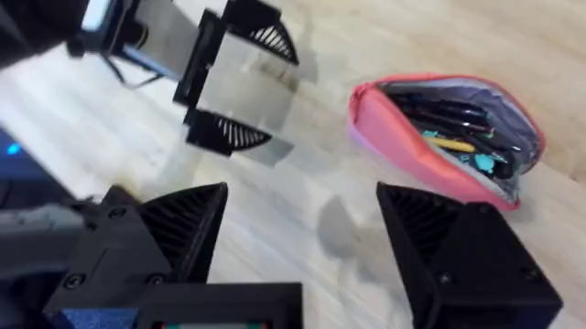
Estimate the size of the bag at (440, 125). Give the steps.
Real size ≈ 21.6 cm
Edges: (357, 88), (532, 166)
Apparent size = sqrt((532 - 357)^2 + (166 - 88)^2) = 192 px
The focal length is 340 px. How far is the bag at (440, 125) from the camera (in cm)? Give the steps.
Depth = focal length * real size / apparent size = 340 * 21.6 / 192 = 38.3 cm
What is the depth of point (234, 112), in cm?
53.1
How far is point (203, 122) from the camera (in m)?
0.370
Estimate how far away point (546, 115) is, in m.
0.416
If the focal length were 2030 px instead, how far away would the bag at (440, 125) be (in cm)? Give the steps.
Depth = focal length * real size / apparent size = 2030 * 21.6 / 192 = 228.4 cm
